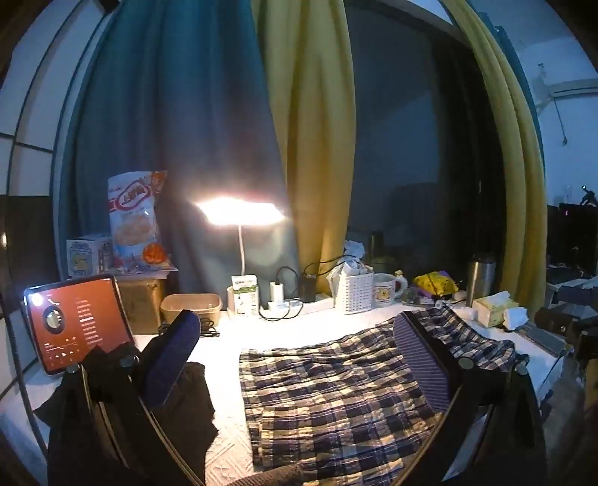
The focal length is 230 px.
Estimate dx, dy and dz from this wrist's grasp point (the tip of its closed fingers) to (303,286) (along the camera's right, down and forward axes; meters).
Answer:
(0.019, 0.075, 0.514)

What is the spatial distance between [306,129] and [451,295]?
67.9cm

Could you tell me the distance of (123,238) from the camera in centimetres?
47.6

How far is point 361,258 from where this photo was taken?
0.724 metres

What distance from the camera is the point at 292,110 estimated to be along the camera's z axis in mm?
560

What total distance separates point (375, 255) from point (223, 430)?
68.5cm

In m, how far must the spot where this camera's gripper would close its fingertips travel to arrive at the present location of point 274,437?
0.212

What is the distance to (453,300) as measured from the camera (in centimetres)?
59.2

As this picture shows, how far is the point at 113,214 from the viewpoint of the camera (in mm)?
479

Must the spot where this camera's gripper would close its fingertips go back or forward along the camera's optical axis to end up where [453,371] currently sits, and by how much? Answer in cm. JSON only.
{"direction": "back", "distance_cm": 7.4}

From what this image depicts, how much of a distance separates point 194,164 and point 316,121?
34.7 cm

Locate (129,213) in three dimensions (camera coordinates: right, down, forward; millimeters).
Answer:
(-448, -91, 492)

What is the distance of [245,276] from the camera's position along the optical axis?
0.598m

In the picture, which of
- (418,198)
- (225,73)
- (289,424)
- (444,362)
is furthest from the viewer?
(418,198)

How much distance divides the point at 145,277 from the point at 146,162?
1.105 ft

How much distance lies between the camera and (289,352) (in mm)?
429

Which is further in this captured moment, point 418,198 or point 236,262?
point 418,198

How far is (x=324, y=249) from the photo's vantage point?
661mm

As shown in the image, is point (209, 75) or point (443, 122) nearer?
point (209, 75)

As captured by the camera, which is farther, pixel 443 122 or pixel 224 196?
pixel 443 122

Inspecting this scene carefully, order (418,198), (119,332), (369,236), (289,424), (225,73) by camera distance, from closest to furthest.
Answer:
1. (289,424)
2. (119,332)
3. (225,73)
4. (369,236)
5. (418,198)

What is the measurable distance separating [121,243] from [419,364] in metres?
0.646

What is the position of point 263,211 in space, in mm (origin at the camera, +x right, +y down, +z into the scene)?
(-76, -83, 524)

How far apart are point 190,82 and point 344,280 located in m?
0.715

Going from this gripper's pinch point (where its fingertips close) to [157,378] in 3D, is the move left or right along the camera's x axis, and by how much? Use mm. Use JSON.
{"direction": "left", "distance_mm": 50}

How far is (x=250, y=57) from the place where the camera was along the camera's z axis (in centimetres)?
42.4

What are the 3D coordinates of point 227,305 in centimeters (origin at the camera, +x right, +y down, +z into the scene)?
(-20.3, 17.3, 64.2)
